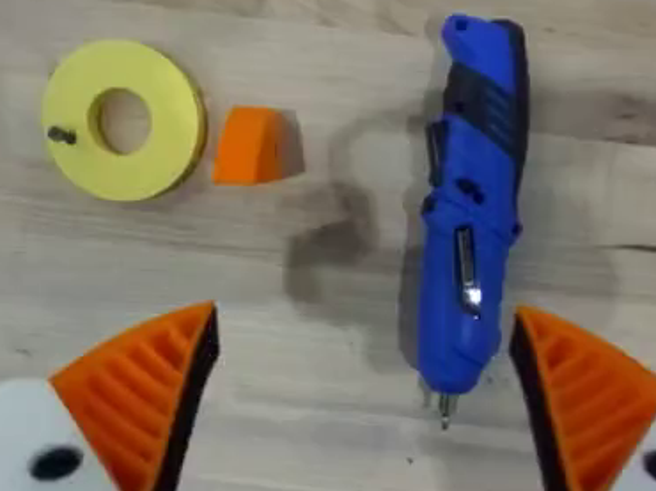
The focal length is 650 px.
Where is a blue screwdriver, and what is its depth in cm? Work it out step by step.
Location: (470, 222)
Endpoints: (455, 393), (487, 21)
Size in the image = √((487 − 455)² + (393 − 21)²) = 373 px
Actual size ≈ 20.1 cm
Distance = focal length × actual size / size in the image = 650 × 20.1 / 373 = 35.0 cm
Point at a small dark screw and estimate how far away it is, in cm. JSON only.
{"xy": [61, 133], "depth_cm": 36.2}
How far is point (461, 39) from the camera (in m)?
0.34
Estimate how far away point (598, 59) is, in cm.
37.1
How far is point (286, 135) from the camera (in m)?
0.38
